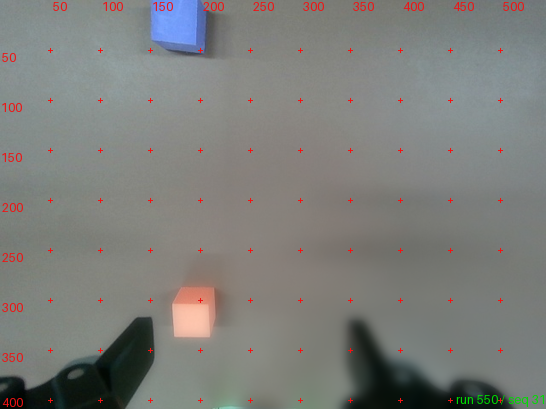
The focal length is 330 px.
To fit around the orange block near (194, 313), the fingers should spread 74 mm.
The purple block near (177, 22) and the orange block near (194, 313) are 433 mm apart.
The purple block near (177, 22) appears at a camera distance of 429 mm.
